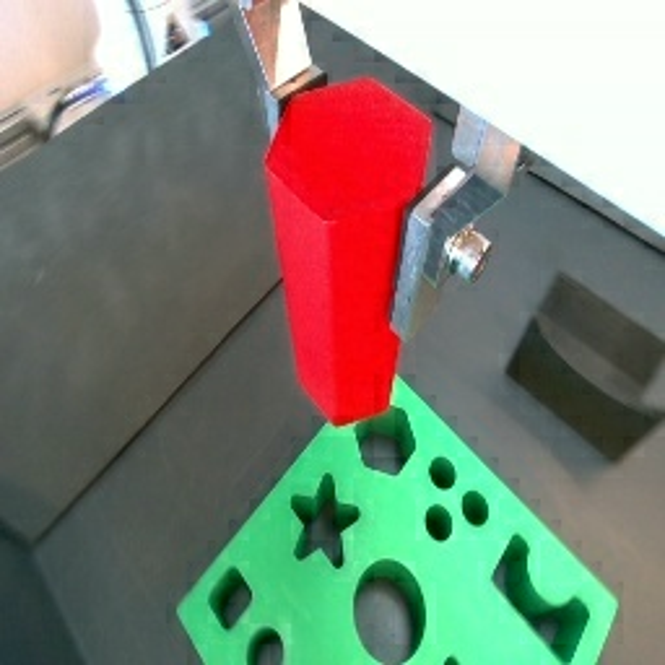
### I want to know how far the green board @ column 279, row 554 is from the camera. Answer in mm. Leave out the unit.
312

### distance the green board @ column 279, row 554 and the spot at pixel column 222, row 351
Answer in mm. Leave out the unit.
196

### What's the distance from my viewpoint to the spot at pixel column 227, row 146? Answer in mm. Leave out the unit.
429

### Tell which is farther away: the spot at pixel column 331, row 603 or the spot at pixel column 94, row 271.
spot at pixel column 94, row 271

